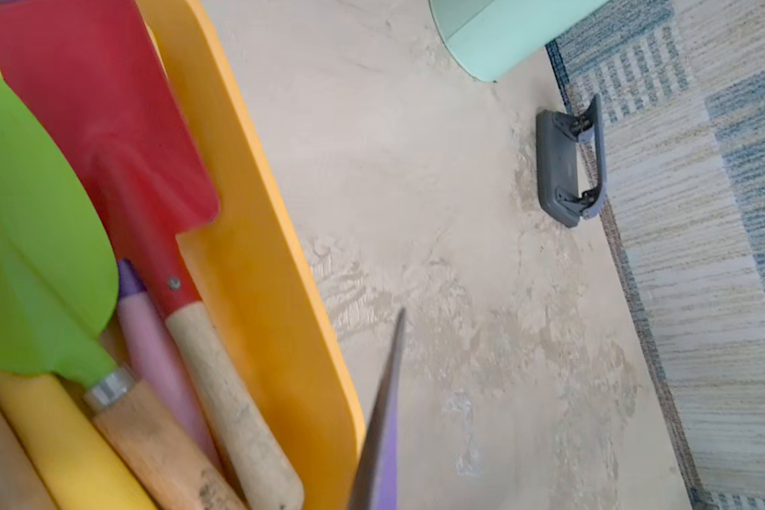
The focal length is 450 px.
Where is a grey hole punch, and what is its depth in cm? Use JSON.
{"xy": [564, 130], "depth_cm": 44.9}
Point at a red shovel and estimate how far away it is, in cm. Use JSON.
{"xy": [70, 46], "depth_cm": 16.3}
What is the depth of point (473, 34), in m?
0.367
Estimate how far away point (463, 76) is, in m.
0.391
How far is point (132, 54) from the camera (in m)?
0.173
